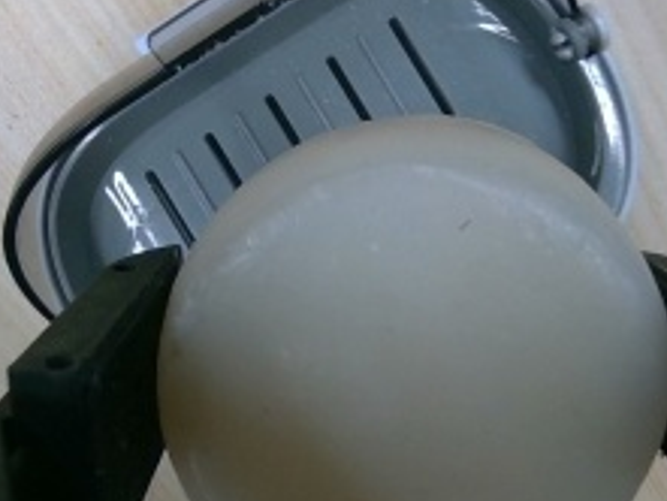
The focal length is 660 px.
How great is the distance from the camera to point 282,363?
7.6 cm

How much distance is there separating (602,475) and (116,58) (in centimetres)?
15.0

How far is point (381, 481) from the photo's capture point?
0.259ft

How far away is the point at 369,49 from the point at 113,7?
67mm

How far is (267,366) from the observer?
0.250 feet

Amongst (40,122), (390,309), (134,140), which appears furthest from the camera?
(40,122)

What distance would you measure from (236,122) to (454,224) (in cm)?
10.0

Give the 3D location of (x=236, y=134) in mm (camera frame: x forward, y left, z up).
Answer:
(161, 24, 28)

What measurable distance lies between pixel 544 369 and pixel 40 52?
152 mm

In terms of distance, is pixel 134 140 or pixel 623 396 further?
pixel 134 140

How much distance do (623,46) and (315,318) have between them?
5.79 inches

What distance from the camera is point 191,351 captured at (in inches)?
3.05

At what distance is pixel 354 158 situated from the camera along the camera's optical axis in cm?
7.3

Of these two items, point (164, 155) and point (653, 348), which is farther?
point (164, 155)

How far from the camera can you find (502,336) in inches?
2.93

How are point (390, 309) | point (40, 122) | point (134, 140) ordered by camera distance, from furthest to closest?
point (40, 122) > point (134, 140) > point (390, 309)

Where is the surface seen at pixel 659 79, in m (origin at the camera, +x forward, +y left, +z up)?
(0.181, -0.091, 0.048)

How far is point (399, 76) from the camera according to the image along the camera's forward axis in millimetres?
166

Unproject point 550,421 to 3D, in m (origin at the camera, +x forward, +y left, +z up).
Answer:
(0.077, -0.026, -0.020)

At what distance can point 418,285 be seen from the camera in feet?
0.240

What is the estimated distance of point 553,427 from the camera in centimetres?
7.7

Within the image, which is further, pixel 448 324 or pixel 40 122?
pixel 40 122
